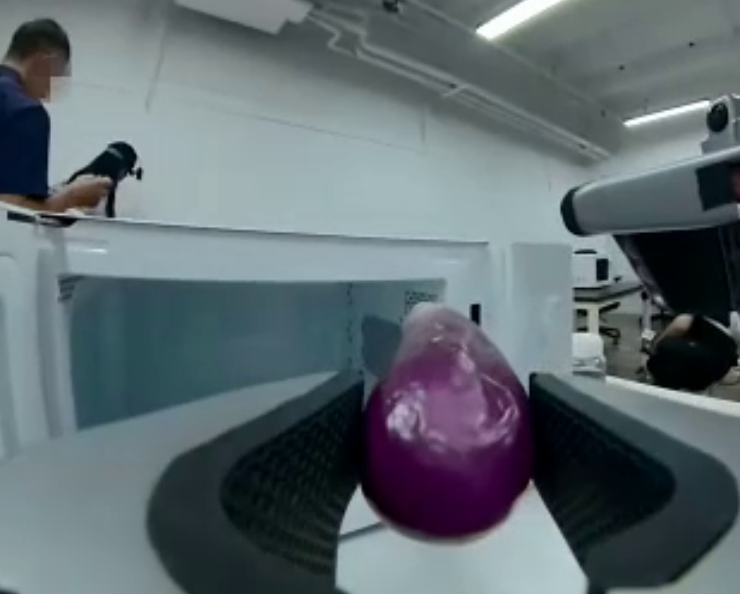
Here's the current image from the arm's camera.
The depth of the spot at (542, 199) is 441 cm.
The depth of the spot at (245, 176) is 273 cm.
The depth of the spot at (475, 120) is 372 cm.
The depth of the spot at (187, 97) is 241 cm.
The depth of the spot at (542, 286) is 31 cm.
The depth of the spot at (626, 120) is 369 cm.
